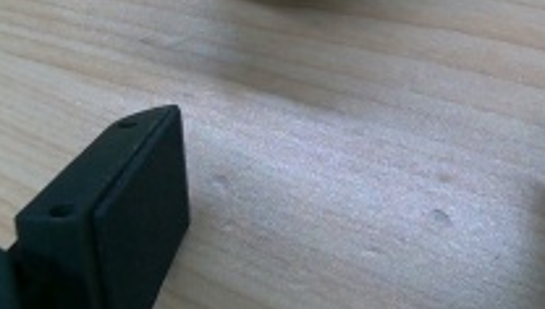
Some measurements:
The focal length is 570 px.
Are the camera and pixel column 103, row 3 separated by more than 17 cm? no
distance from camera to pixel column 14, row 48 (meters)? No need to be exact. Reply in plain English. The distance from the camera to pixel column 14, row 48 is 0.13 m.
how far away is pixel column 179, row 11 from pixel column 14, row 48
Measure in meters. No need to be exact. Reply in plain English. The direct distance between pixel column 14, row 48 and pixel column 179, row 11 works out to 0.04 m.
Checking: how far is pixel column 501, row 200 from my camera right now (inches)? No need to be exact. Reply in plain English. The distance from the camera to pixel column 501, row 200 is 4 in.
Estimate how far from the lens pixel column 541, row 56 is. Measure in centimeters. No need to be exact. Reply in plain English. The distance from the camera to pixel column 541, row 56 is 12 cm.
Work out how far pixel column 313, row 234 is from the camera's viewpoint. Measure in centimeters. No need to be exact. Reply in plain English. Looking through the camera, pixel column 313, row 234 is about 11 cm away.
